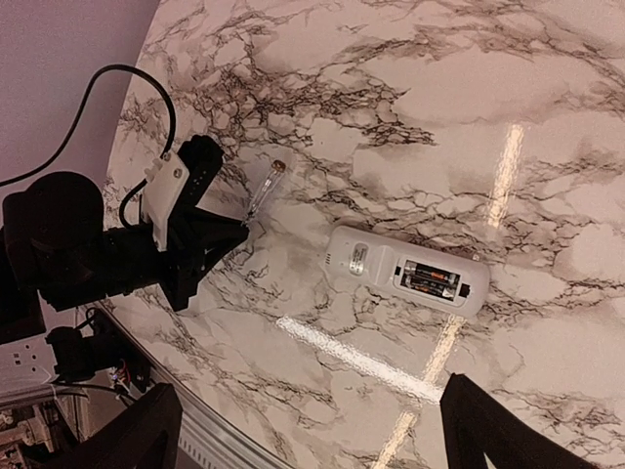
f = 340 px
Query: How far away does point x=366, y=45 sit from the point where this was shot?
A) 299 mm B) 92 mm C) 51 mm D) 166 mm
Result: A)
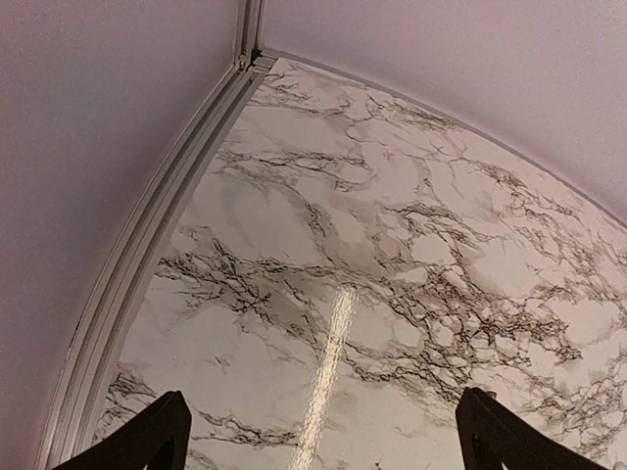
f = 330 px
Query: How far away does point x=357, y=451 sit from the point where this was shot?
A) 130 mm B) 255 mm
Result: B)
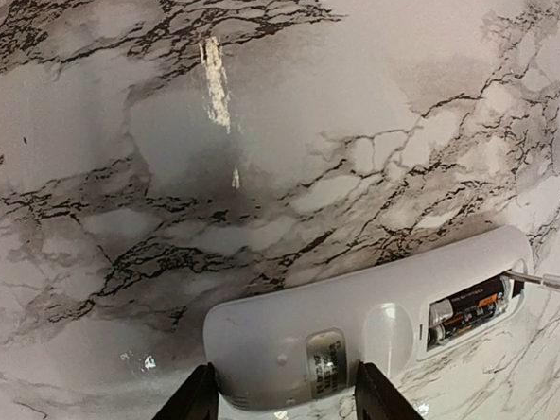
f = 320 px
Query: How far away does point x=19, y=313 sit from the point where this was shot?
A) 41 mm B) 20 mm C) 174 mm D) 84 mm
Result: D)
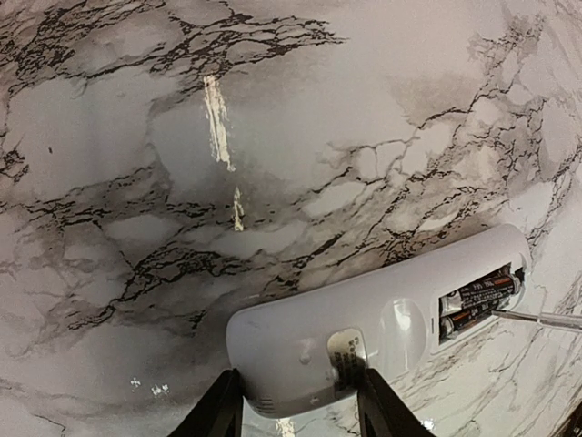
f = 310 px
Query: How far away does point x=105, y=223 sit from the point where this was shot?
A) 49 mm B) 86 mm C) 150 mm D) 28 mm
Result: B)
